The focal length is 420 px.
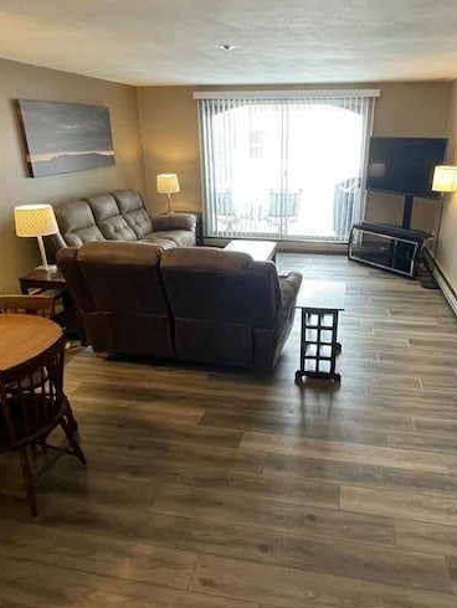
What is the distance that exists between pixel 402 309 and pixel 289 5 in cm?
303

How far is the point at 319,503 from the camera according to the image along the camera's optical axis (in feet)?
6.71

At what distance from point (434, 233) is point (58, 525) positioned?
5.63 meters

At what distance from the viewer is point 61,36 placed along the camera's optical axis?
10.8 ft

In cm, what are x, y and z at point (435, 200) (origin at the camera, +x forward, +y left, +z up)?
(539, -281, 139)

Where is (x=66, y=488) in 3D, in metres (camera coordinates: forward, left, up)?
(2.28, 0.82, -0.96)

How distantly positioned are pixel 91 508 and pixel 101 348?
1557 millimetres

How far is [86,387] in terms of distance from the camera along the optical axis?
3.20 meters

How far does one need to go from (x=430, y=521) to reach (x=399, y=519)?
0.14 metres

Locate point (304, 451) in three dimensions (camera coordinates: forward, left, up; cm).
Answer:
(240, -46, -86)

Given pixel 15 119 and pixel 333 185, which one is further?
pixel 333 185

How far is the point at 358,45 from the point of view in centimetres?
337

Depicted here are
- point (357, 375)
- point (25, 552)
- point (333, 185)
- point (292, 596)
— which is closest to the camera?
point (292, 596)

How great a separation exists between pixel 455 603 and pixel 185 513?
1.22 metres

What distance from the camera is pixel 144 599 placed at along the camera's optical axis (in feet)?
5.54

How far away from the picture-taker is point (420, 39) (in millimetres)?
3061

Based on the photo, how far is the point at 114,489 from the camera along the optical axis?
2.24 metres

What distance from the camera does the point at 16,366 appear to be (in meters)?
1.88

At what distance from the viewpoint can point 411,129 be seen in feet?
18.9

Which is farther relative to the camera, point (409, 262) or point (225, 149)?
point (225, 149)

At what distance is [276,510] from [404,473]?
74 cm

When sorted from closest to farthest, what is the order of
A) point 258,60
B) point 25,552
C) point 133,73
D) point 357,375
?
point 25,552
point 357,375
point 258,60
point 133,73
